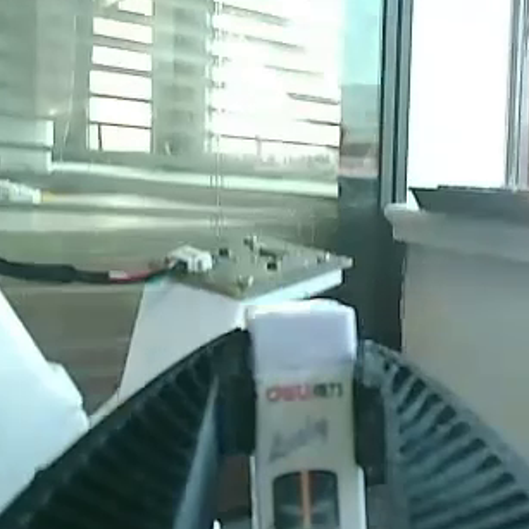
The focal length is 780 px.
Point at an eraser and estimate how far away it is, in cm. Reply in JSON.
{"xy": [307, 469], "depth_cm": 12.2}
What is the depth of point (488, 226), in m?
0.614
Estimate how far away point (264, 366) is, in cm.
12.2
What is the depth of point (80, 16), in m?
0.641
